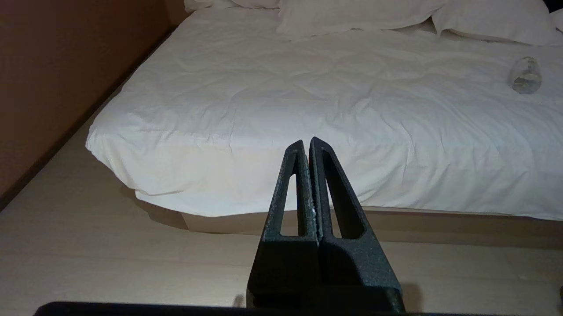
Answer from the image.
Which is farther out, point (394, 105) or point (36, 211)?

point (36, 211)

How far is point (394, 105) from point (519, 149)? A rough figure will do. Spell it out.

thirty centimetres

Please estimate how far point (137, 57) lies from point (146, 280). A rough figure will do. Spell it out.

one hundred seventy-six centimetres

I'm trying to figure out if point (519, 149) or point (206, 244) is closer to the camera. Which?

point (519, 149)

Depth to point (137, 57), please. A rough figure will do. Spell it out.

two hundred fifteen centimetres

